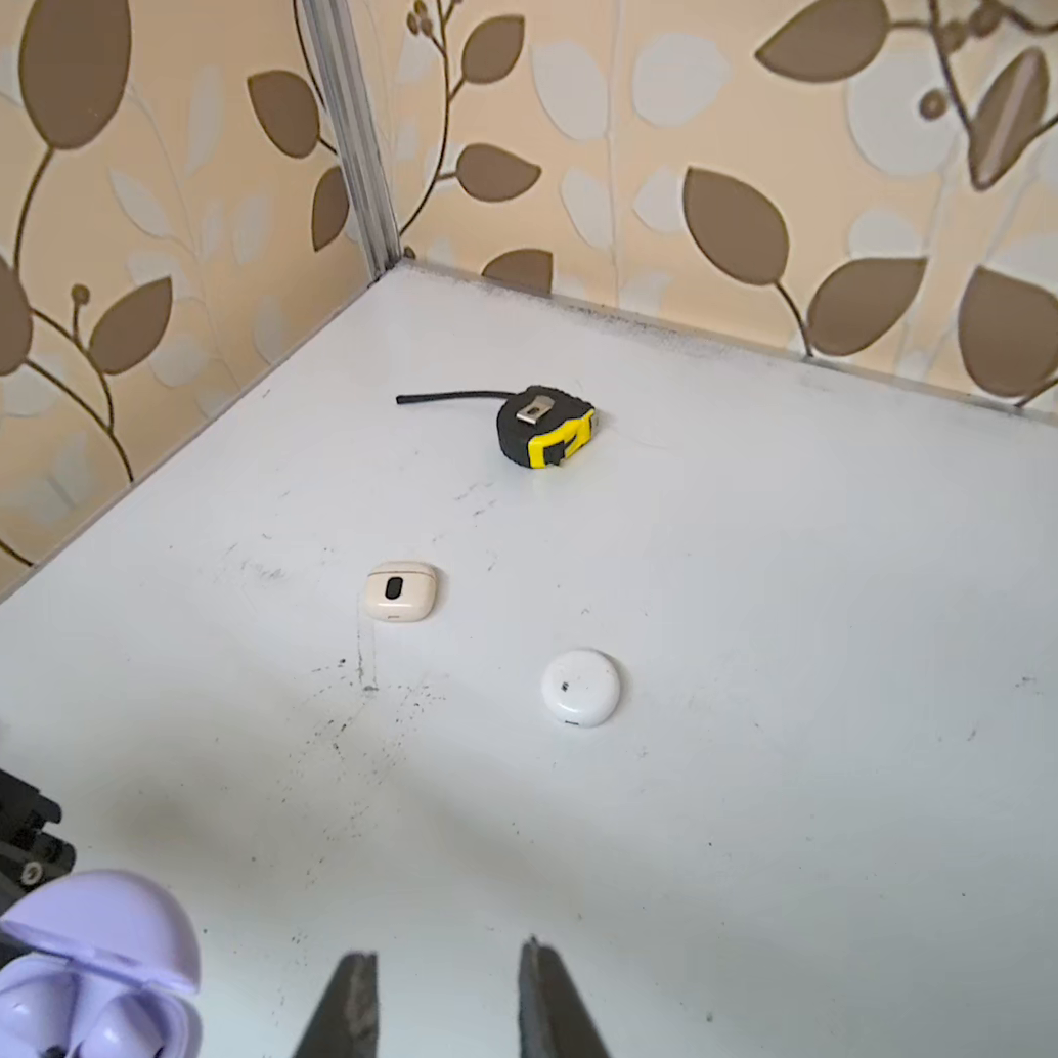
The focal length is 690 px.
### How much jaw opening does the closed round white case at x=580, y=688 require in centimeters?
5.1

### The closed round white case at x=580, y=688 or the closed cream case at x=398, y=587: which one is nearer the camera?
closed round white case

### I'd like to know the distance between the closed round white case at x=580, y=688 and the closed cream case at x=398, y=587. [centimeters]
15.2

